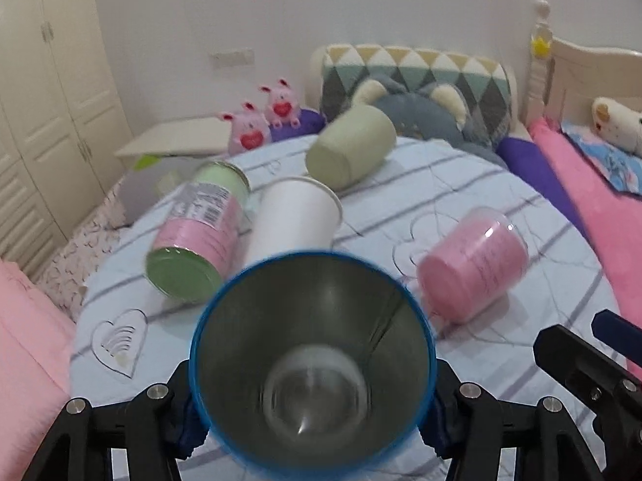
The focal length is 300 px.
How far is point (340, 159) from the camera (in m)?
0.306
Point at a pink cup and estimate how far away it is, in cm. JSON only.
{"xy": [482, 259], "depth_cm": 17.4}
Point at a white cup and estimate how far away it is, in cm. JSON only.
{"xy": [300, 215], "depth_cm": 21.8}
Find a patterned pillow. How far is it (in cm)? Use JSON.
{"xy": [479, 78], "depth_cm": 75.9}
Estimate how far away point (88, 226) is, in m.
1.135
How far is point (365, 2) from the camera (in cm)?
82.0
